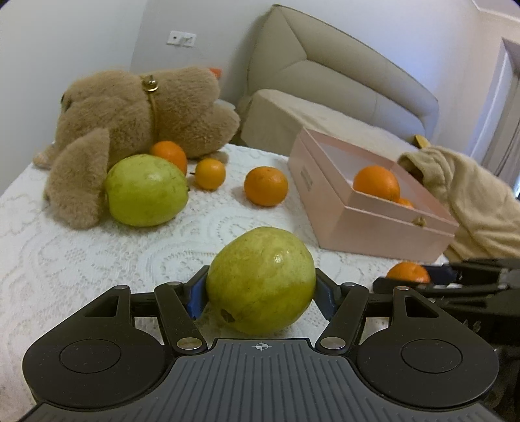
Operator: Using only one horizontal arrow key, which one, right or left, walks a crosshair from the brown plush toy onto the orange located at column 266, row 186?
Robot: Right
Operator: A puck slides from the brown plush toy horizontally toward the right border of the image. Will it go over the image's central vertical line?
Robot: Yes
Operator: Ranking the objects by how close they appear to the image's bottom edge, closest first, does the brown plush toy rank above the orange located at column 266, row 186?
Robot: No
